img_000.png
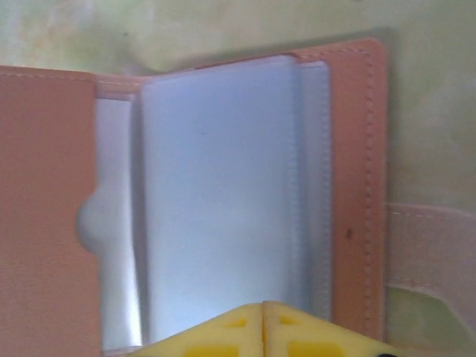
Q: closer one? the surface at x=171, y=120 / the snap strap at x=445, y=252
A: The snap strap at x=445, y=252.
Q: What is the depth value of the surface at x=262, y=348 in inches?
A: 2.6 inches.
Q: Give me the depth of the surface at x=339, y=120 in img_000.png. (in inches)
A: 3.6 inches.
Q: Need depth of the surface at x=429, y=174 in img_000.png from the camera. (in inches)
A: 3.3 inches.
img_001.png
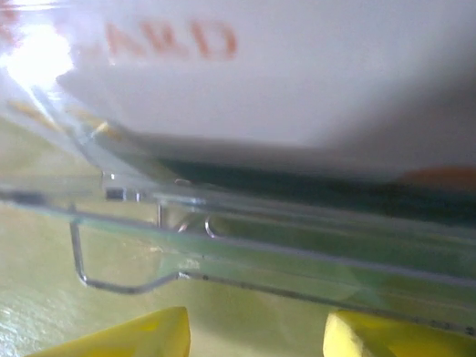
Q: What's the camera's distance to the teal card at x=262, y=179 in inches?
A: 3.5 inches.
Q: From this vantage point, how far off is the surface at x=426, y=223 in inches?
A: 3.1 inches.
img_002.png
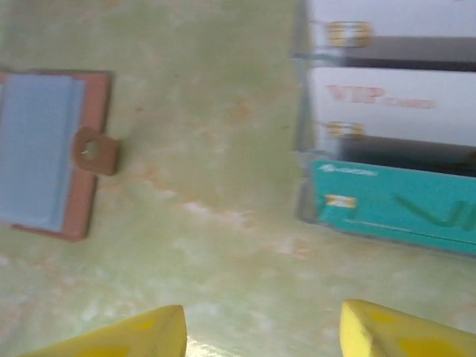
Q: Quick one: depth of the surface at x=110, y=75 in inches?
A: 9.0 inches.
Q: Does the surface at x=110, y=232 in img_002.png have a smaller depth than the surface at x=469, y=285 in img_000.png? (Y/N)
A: N.
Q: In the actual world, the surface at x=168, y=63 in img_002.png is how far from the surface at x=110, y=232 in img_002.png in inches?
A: 4.2 inches.
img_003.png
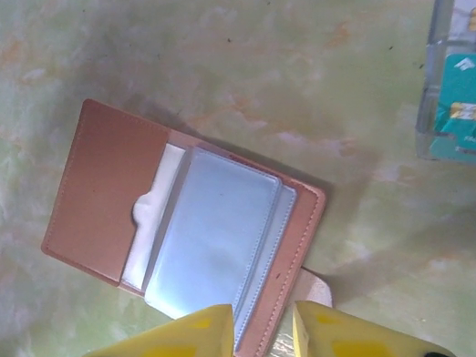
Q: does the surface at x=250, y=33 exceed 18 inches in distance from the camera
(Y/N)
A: N.
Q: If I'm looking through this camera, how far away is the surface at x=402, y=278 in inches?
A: 6.1 inches.
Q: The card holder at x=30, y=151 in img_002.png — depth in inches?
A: 9.0 inches.
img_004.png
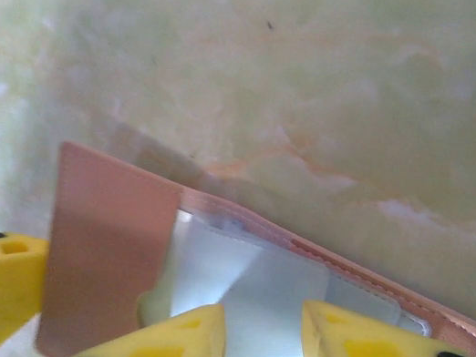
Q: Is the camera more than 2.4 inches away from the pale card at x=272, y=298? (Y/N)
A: Y.
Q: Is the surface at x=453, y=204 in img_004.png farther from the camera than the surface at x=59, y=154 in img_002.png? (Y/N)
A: N.
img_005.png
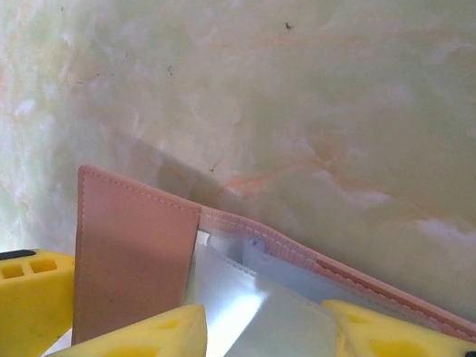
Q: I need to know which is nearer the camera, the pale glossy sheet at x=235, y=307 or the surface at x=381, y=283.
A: The surface at x=381, y=283.
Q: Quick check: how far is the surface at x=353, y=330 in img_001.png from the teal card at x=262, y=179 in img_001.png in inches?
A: 1.6 inches.
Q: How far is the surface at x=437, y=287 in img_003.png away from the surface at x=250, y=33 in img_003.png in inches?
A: 6.4 inches.
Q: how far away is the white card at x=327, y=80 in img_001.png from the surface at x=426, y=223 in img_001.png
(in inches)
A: 1.6 inches.
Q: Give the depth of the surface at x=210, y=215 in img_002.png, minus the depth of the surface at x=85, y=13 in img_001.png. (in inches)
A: 3.9 inches.
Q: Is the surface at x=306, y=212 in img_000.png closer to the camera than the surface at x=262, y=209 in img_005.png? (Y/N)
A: Y.
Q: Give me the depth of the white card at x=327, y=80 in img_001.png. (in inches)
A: 3.1 inches.
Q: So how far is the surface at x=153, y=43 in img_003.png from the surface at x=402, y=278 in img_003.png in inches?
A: 8.1 inches.
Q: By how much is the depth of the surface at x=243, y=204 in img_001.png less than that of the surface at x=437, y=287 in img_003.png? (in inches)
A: 2.3 inches.
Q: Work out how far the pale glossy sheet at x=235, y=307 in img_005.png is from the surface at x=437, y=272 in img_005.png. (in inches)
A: 2.5 inches.
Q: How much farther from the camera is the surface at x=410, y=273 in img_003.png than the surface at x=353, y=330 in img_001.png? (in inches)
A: 3.2 inches.
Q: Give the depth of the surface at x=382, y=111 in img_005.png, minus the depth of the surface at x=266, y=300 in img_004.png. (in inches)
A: -0.9 inches.
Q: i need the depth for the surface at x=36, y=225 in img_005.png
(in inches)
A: 8.9 inches.
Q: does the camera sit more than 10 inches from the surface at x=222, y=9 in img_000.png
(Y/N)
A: N.
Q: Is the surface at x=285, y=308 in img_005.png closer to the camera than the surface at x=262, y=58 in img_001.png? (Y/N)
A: N.
